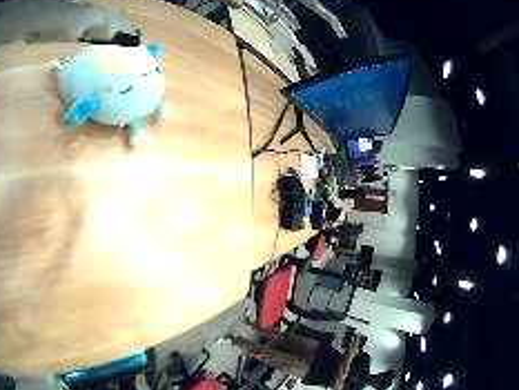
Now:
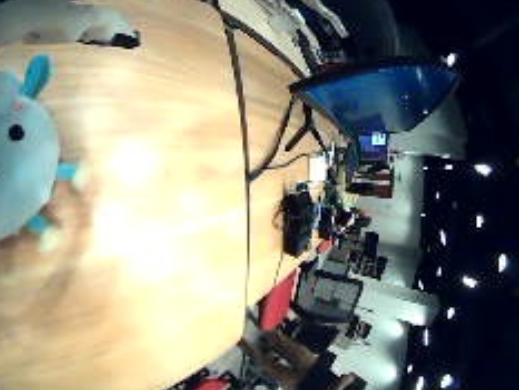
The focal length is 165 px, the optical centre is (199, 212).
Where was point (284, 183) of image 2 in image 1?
[279, 168]
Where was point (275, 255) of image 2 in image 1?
[273, 225]
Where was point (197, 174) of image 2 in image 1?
[220, 135]
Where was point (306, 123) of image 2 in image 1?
[297, 125]
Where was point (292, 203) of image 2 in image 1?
[287, 183]
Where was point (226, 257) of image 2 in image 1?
[237, 200]
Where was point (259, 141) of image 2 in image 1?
[257, 130]
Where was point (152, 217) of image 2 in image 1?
[193, 152]
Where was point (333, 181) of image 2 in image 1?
[324, 180]
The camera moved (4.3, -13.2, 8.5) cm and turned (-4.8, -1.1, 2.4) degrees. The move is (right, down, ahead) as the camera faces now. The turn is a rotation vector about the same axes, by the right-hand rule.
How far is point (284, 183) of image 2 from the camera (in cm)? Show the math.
In image 1: (279, 168)
Lens distortion: too large to triangulate
Depth by eye: about 43.2 cm
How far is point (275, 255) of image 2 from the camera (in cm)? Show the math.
In image 1: (273, 225)
Lens distortion: small
Corrected for the turn = (273, 225) rotated by (4.8, 1.1, -2.4) degrees = (277, 208)
Parallax in y = 208 - 255 = -47 px
Pixels from centre = 208 - 212 = -4 px
Depth = (focal length * move down - pixels from centre * move ahead) / parallax = (165 * (-13.2) - (-4) * 8.5) / (-47) = (-2178 - (-34)) / (-47) = -2144 / (-47) = 45.6 cm
